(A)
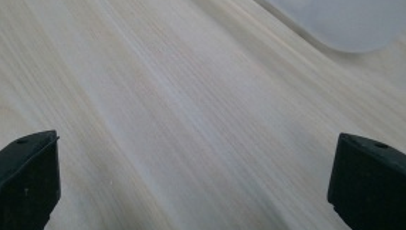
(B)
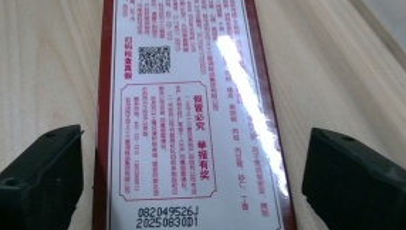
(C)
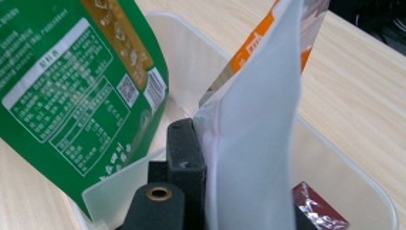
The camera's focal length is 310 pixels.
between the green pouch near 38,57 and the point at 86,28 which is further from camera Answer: The point at 86,28 is further away.
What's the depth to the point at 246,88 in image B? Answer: That's 10.5 cm.
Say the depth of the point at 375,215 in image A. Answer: About 8.0 cm from the camera.
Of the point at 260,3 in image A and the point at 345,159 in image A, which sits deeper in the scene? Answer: I'd go with the point at 260,3 in image A.
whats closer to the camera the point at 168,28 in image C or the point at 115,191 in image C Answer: That's the point at 115,191 in image C.
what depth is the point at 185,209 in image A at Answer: The point at 185,209 in image A sits about 11.9 cm away.
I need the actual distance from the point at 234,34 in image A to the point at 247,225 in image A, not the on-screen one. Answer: Looks like 9.7 cm.
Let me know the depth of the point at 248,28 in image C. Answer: The camera is 41.5 cm from the point at 248,28 in image C.
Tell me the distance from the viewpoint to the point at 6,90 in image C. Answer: It's roughly 15.7 cm from the lens.
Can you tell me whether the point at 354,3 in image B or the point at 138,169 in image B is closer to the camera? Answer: That's the point at 138,169 in image B.
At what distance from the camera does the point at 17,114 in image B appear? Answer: 11.7 cm.
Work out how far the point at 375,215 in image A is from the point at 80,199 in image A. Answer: It comes to 9.7 cm.
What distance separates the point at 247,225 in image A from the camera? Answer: It's roughly 11.8 cm from the lens.
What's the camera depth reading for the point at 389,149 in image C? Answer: Roughly 30.4 cm.
